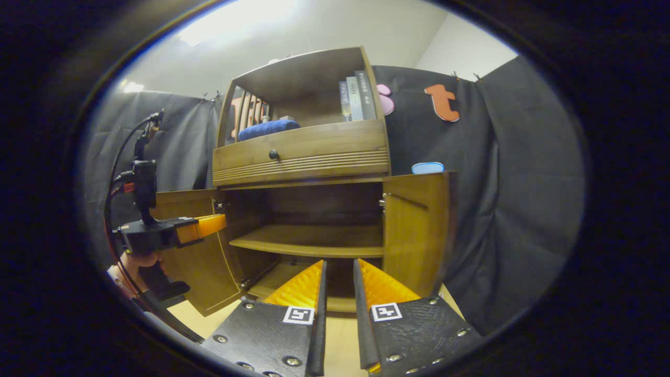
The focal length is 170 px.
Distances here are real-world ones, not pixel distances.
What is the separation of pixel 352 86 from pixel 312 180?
38.5cm

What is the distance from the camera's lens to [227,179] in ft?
1.254

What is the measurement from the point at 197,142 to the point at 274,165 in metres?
0.792

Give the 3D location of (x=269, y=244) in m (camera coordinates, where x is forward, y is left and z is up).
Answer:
(0.516, 0.224, -0.198)

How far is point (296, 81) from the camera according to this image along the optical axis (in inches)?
22.75

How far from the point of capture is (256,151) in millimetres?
367

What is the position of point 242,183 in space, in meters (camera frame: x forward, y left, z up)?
(0.387, 0.243, 0.029)

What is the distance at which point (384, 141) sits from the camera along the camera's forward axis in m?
0.337

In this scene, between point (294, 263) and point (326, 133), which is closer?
point (326, 133)

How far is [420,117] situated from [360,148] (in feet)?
1.915

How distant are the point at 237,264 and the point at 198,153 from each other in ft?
2.404

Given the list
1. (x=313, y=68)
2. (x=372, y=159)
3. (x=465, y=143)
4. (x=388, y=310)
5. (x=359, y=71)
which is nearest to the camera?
(x=388, y=310)

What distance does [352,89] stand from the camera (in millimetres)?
446

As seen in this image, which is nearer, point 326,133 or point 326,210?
point 326,133

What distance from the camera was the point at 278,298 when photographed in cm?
8.1

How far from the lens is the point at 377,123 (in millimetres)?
337

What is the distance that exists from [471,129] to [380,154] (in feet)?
2.516

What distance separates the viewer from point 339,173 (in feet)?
1.148

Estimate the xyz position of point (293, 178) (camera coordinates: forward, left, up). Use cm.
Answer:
(36.8, 9.5, 3.6)

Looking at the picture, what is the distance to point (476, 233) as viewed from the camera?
25.19 inches

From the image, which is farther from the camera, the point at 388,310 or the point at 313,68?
the point at 313,68

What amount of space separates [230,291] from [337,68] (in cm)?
109.8

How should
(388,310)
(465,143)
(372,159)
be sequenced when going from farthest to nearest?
(465,143), (372,159), (388,310)
